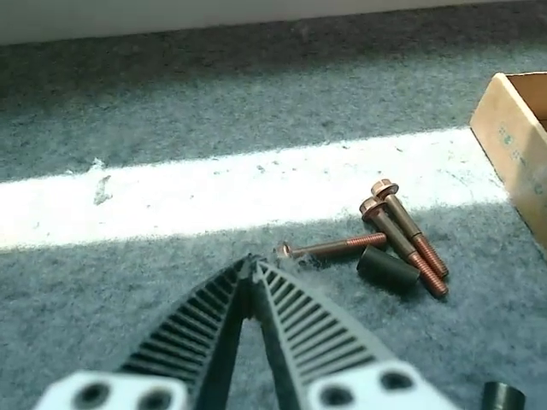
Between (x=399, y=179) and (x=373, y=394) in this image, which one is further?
(x=399, y=179)

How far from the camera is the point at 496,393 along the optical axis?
0.620 ft

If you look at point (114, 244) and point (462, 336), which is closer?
point (462, 336)

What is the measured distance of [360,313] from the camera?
0.228m

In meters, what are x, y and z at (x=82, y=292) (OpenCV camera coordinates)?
(-0.116, 0.053, 0.235)

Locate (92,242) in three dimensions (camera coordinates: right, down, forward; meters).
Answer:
(-0.120, 0.025, 0.257)

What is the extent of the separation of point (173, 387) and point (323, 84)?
330mm

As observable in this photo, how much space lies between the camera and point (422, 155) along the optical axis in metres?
0.305

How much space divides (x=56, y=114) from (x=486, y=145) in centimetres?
35.6

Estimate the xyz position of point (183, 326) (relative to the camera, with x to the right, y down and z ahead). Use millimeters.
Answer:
(-22, 30, 94)

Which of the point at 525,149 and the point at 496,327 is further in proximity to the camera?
the point at 525,149

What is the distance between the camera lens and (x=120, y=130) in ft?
1.057

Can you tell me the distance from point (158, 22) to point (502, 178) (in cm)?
36.0

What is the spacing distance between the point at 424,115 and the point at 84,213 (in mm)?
282

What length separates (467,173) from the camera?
293 millimetres

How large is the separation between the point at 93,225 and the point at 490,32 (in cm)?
43.4

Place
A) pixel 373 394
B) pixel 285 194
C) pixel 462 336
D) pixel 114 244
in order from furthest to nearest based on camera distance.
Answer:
pixel 285 194, pixel 114 244, pixel 462 336, pixel 373 394

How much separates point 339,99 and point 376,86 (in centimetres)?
4.0

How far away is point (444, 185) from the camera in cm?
28.6

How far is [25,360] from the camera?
21.1 cm

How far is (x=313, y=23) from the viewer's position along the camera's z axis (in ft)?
1.397

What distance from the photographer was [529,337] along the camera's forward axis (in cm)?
21.9

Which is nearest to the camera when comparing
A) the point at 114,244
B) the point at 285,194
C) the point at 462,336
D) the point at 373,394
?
the point at 373,394
